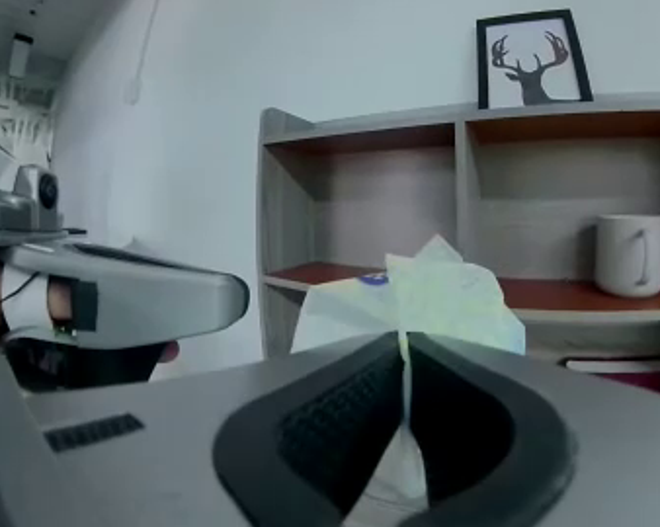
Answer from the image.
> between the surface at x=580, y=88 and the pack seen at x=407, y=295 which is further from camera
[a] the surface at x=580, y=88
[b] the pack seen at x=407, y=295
a
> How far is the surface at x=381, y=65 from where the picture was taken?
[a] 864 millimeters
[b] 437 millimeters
b
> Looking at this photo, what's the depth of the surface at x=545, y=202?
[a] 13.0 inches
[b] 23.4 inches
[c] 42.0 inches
a
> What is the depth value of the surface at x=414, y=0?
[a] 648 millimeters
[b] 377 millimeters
b
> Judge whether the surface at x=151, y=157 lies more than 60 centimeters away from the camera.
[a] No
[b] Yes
b
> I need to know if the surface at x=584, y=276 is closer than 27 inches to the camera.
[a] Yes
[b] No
a
